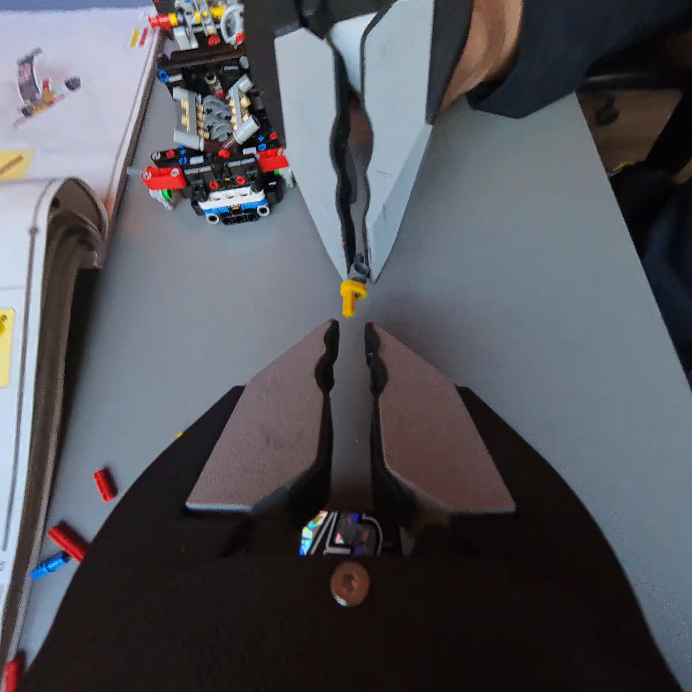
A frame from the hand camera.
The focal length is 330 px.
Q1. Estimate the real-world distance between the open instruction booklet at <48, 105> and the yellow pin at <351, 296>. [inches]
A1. Estimated: 12 inches.

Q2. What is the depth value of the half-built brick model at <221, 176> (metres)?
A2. Roughly 0.19 metres from the viewpoint.

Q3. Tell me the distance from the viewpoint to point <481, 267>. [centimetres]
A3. 19 centimetres from the camera.

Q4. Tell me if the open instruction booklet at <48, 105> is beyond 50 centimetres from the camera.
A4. no

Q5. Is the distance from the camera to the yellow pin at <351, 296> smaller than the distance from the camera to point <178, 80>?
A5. yes

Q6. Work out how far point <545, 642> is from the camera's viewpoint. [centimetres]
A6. Maybe 4 centimetres.

